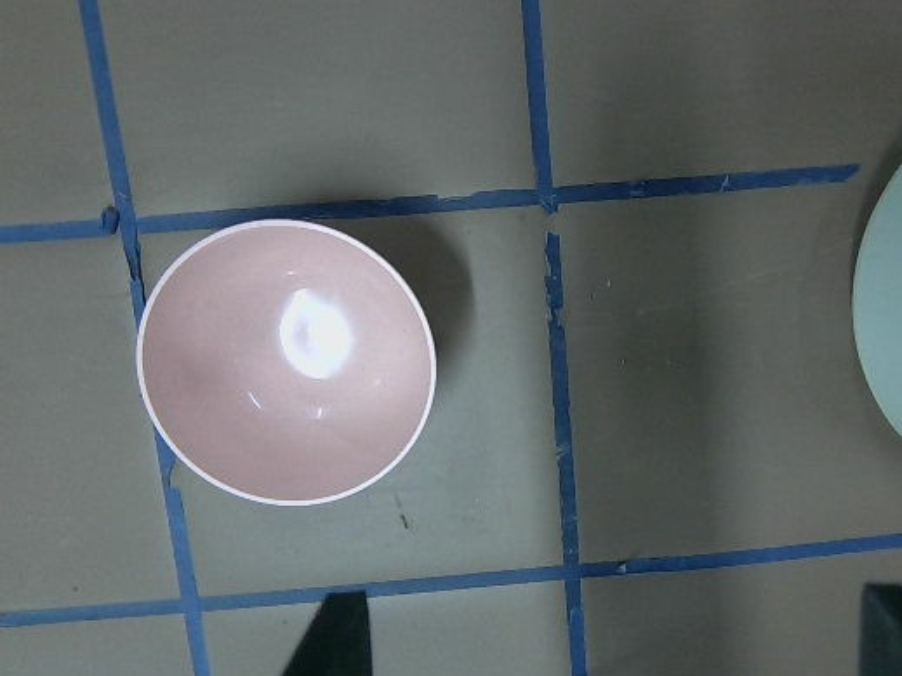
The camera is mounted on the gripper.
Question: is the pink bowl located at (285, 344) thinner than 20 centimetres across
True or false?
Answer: True

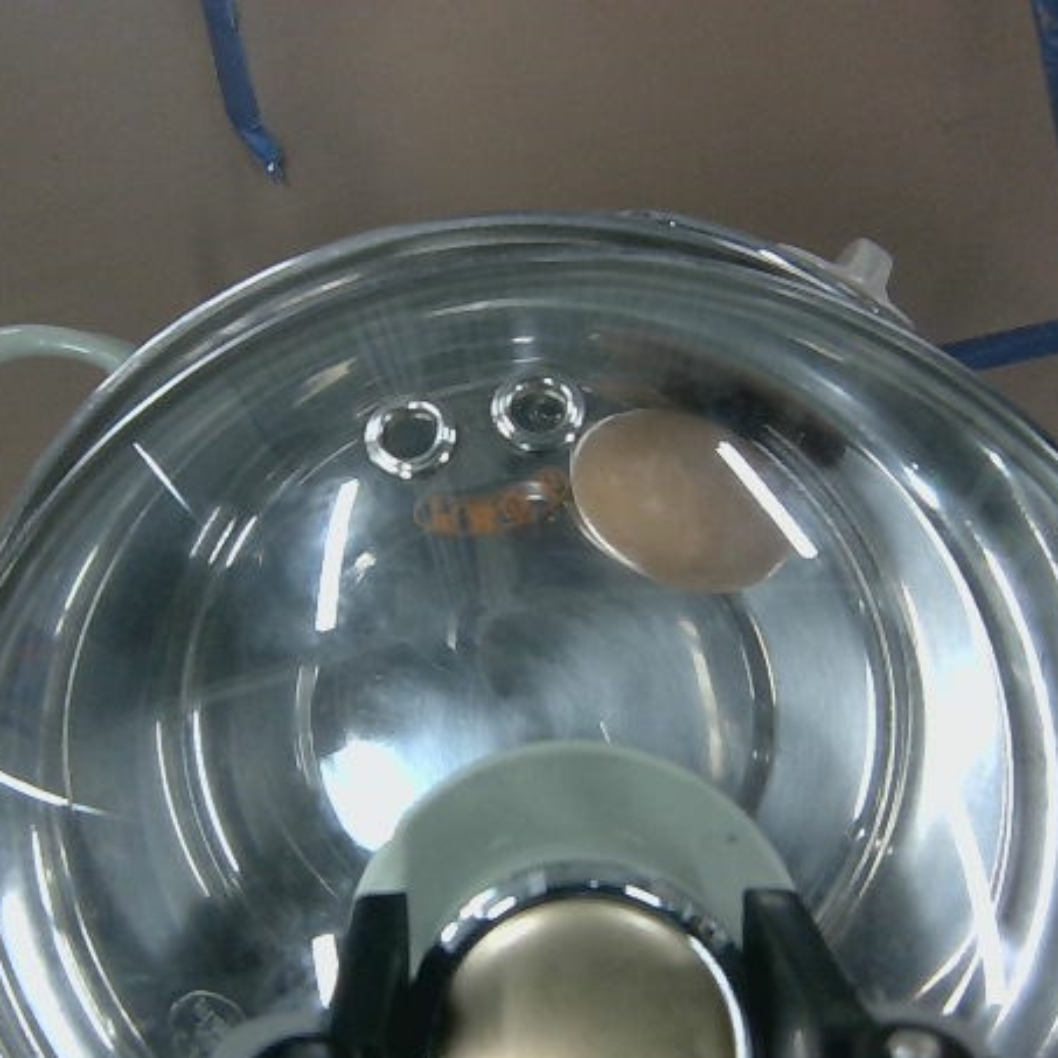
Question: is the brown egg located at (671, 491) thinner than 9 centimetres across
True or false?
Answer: True

